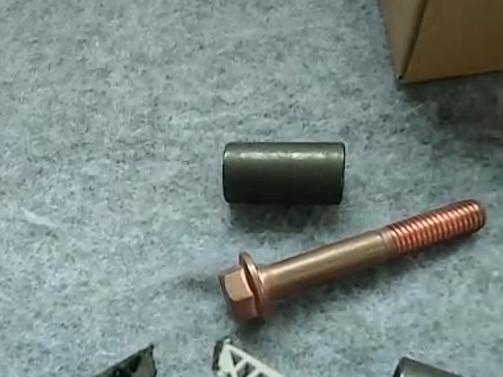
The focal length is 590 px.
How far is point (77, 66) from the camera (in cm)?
21.3
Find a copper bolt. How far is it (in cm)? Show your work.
Location: (250, 285)
Opposite edges: (224, 292), (479, 228)
Size in pixels = √((479 - 224)² + (292 - 228)²) = 263 px
Real size ≈ 7.3 cm
Distance from the camera = focal length · real size / size in pixels = 590 · 7.3 / 263 = 16.4 cm
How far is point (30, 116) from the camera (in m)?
0.208
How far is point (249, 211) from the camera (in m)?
0.182
